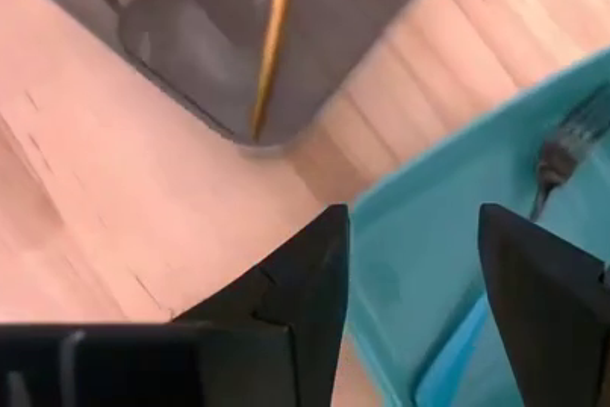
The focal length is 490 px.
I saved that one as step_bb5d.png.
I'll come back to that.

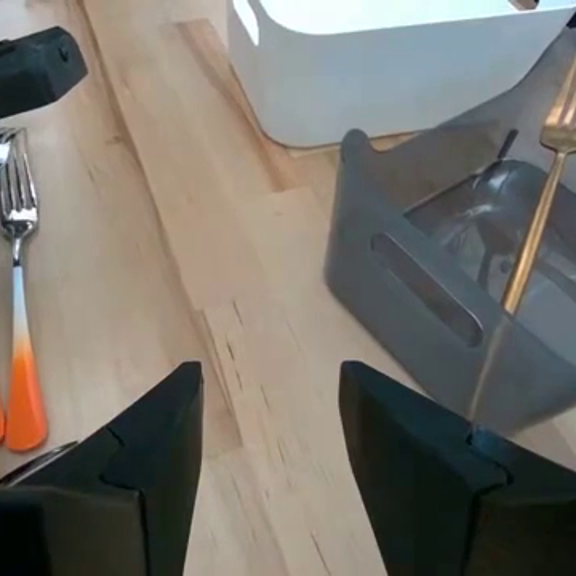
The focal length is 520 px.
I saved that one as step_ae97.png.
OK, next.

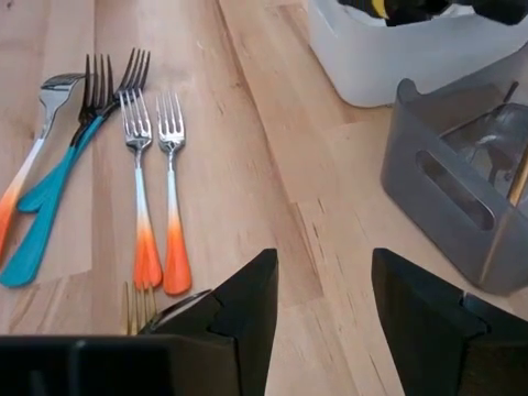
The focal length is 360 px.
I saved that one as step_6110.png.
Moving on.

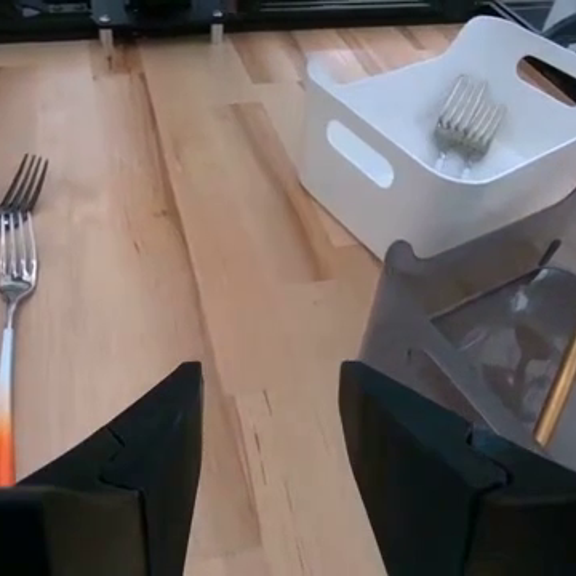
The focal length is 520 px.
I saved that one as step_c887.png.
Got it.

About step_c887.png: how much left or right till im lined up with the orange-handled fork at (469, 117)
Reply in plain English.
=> Centering the tool tip on the orange-handled fork at (469, 117) calls for a sideways translation of 6.8 inches to the right.
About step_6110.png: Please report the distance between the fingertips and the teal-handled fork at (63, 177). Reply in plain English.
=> The Euclidean distance from the gripper fingertips to the teal-handled fork at (63, 177) is 9.6 inches.
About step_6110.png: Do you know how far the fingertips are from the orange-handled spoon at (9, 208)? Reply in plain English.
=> From the end effector fingertips to the orange-handled spoon at (9, 208) it is 9.8 inches.
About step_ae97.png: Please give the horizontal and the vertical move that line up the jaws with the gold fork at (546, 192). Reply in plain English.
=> Pointing the fingers straight at the gold fork at (546, 192) calls for a shift of 5.9 inches to the right and 0.4 inches up.
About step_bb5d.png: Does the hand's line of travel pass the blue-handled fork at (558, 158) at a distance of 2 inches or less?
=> Nope.
